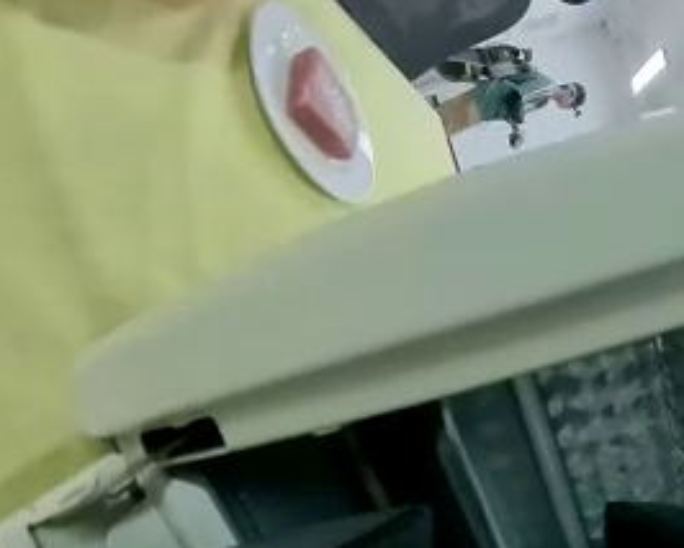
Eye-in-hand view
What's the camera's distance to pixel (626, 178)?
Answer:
approximately 36 millimetres
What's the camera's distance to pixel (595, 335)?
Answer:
approximately 50 millimetres
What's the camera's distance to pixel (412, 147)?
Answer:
approximately 543 millimetres
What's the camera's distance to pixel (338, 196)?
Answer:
approximately 280 millimetres
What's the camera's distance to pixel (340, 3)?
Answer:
approximately 446 millimetres
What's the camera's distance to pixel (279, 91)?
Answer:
approximately 252 millimetres
